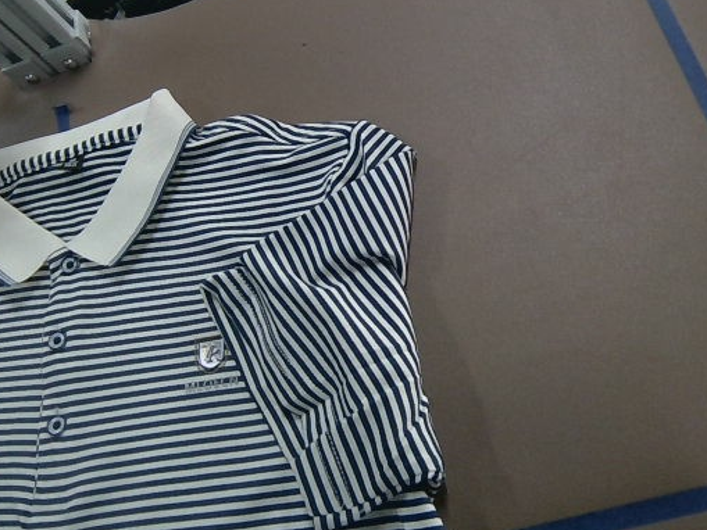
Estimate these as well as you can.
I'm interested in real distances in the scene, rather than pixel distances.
Input: What's the distance between the point at x=447, y=455 and the point at x=467, y=502?
Output: 2.3cm
Input: Tell me the distance from the viewpoint to the point at x=447, y=455.
Output: 31.5cm
Input: How far does the camera sit from the point at x=467, y=502?
Output: 30.4cm
Input: Which of these is closer to the viewer: the point at x=54, y=260 or the point at x=195, y=421?
Output: the point at x=195, y=421
Input: Which is nearest the camera out of the point at x=222, y=243 and the point at x=239, y=504?
Output: the point at x=239, y=504
Input: For this image, is the point at x=192, y=362 less than 20cm away from the camera?
Output: no
